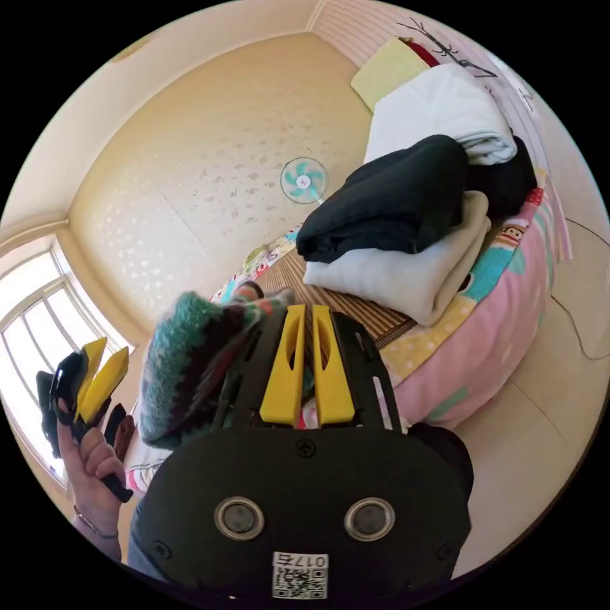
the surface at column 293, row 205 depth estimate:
1457 mm
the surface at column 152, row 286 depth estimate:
1494 mm
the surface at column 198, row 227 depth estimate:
1375 mm
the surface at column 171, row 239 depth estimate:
1355 mm
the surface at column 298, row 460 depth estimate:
41 mm
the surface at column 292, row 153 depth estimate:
1232 mm
